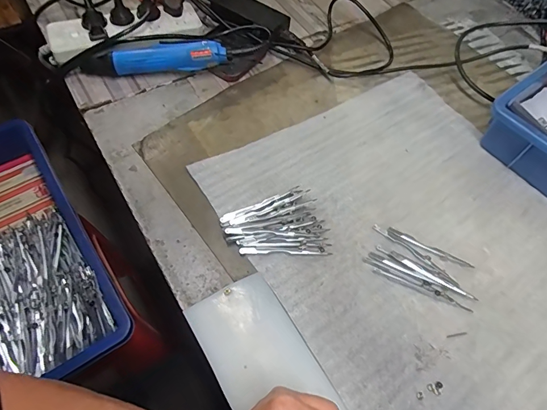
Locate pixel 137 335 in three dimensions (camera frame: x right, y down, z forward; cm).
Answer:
(-22.2, 21.5, 62.4)

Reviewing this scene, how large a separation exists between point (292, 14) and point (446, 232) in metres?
0.451

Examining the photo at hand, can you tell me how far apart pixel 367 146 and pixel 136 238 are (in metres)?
1.055

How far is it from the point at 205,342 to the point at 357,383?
158mm

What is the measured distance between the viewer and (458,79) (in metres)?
0.615

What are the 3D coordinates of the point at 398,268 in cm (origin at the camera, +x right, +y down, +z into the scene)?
(14.7, 7.5, 44.5)

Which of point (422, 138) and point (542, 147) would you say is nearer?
point (542, 147)

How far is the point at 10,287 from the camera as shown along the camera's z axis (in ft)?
1.648

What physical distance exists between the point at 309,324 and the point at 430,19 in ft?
1.940

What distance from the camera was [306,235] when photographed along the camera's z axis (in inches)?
17.82

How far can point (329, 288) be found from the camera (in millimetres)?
430

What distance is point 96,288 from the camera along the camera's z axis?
49.6cm

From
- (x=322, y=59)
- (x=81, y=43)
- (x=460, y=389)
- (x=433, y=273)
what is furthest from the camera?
(x=322, y=59)

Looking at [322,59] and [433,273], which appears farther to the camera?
[322,59]

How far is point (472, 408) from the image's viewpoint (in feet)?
1.241

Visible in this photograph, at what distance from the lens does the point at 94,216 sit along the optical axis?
124.6 cm

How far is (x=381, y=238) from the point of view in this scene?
0.464 metres

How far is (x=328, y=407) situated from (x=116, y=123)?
43.0 centimetres

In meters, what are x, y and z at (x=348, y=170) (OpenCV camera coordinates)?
(0.102, -0.047, 0.514)

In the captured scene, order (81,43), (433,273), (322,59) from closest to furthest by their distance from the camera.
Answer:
(433,273)
(81,43)
(322,59)

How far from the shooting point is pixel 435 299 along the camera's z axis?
1.416 feet

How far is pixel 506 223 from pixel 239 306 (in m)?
0.358
